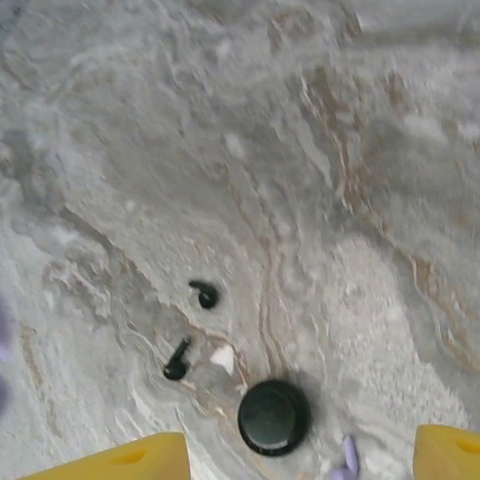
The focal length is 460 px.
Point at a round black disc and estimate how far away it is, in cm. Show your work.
Location: (274, 409)
Opposite edges: (274, 380), (274, 455)
Size in the image = 455 - 380 = 75 px
Actual size ≈ 4.6 cm
Depth = focal length * actual size / size in the image = 460 * 4.6 / 75 = 28.2 cm
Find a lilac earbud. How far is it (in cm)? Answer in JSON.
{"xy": [344, 475], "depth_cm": 27.7}
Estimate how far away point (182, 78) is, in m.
0.443
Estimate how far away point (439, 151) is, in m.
0.318
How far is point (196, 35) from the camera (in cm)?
45.3
